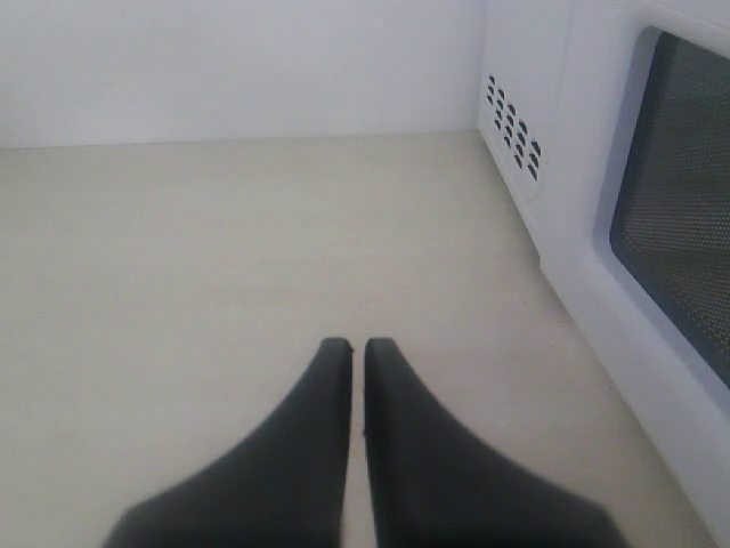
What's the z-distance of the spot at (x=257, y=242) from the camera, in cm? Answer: 48.6 centimetres.
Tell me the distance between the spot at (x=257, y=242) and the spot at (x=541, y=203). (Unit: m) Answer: 0.236 metres.
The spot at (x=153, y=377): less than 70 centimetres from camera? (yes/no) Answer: Yes.
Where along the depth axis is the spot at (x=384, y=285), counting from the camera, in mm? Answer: 431 millimetres.
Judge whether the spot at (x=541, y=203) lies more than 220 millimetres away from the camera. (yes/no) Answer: Yes.
